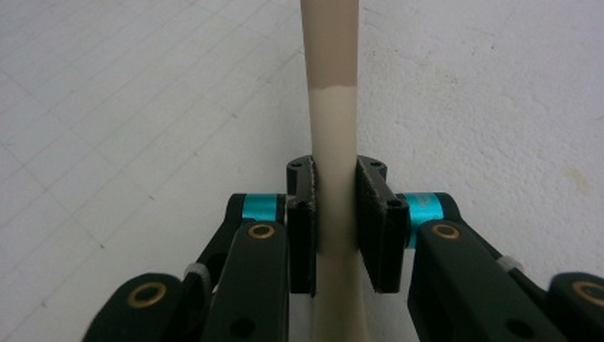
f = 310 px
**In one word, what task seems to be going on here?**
Grasping

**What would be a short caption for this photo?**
Gripper holding a beige stick

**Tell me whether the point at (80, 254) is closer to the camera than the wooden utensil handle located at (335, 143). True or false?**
false

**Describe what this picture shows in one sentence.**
A black two-jawed gripper with teal accents clamps a long, two-tone beige and tan stick-like object above a pale surface.

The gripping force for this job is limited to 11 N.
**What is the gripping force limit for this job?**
The gripping force limit is 11 N.

